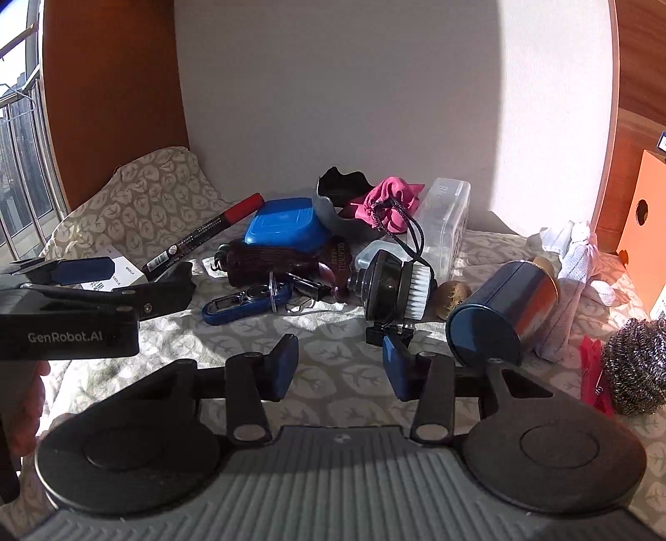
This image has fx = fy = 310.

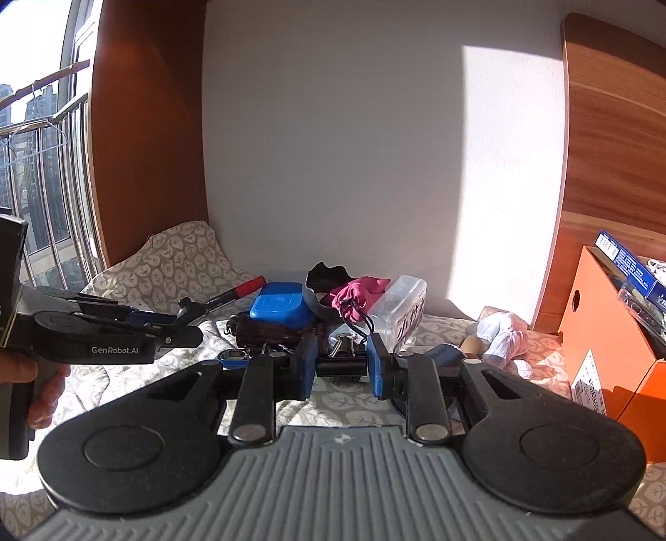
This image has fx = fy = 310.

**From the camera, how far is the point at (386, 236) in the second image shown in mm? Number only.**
314

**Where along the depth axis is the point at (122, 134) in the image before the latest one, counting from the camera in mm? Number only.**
240

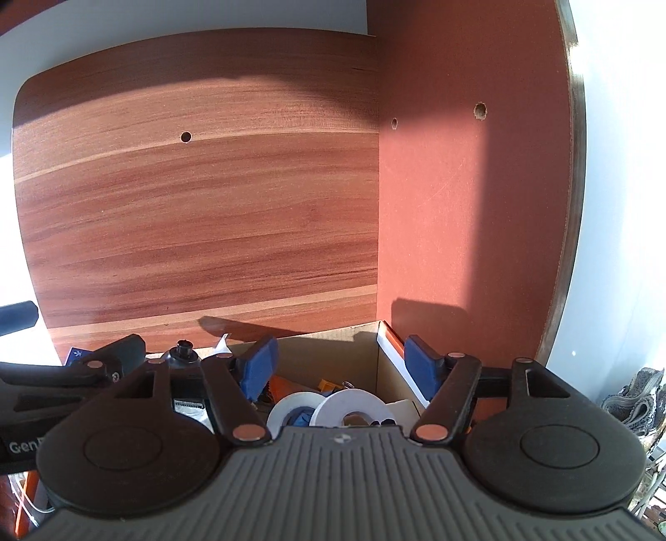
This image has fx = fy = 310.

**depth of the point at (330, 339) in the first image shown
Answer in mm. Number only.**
155

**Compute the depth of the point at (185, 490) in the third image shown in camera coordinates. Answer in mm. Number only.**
40

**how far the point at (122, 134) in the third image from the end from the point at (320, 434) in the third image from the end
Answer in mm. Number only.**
339

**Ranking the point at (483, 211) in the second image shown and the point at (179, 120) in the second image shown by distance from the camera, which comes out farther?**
point at (179, 120) in the second image shown

